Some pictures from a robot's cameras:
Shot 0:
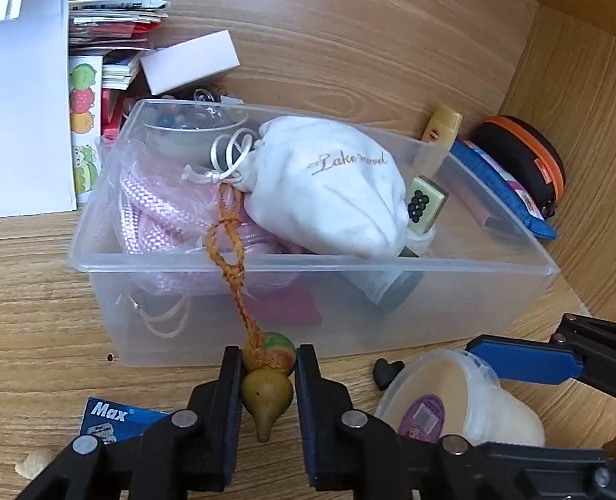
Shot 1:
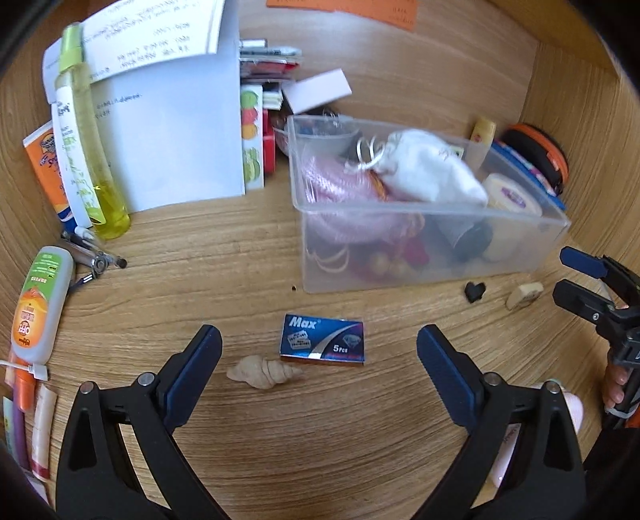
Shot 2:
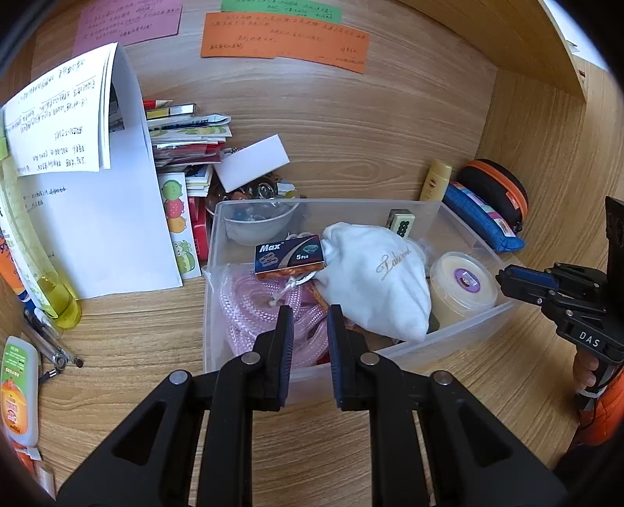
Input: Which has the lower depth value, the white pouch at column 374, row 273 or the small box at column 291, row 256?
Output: white pouch
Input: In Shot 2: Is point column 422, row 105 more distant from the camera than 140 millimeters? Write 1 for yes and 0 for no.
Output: 1
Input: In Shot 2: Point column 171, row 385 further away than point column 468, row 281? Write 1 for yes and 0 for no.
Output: 0
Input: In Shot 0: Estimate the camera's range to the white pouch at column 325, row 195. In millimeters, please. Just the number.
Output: 130
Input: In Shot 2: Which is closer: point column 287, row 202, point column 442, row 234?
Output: point column 287, row 202
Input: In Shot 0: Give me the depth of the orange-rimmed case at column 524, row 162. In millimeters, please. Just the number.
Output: 347
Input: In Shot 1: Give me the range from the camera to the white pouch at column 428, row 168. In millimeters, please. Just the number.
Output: 142
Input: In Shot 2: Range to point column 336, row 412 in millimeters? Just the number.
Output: 142
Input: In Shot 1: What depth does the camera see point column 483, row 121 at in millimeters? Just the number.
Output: 307
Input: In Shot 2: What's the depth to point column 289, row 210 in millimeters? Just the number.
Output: 215
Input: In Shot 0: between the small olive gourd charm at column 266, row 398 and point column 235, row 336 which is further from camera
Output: point column 235, row 336
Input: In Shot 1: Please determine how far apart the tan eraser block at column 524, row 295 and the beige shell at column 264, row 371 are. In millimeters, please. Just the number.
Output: 200
